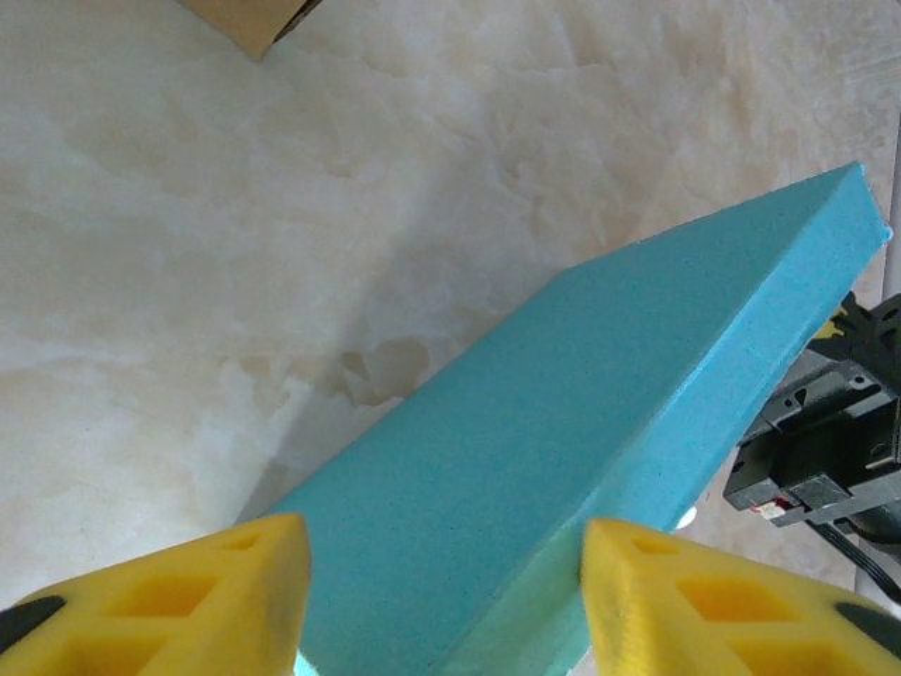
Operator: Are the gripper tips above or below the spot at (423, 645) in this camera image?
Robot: In the camera image, the gripper tips are above the spot at (423, 645).
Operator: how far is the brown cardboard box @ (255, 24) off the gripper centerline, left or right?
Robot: My estimate is 5.8 centimeters left.
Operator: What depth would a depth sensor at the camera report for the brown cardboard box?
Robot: I'd estimate 16.6 centimeters.
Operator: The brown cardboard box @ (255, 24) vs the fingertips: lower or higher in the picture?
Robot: In the picture, the brown cardboard box @ (255, 24) appears higher than the fingertips.
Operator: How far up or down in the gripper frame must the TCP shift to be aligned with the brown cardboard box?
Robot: 8.6 centimeters up in the tool frame.
